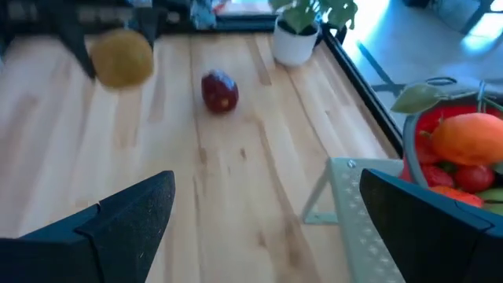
the red fruit at (x=474, y=177) depth estimate (centimetres): 18.8
required lateral move for the red fruit at (x=474, y=177): right
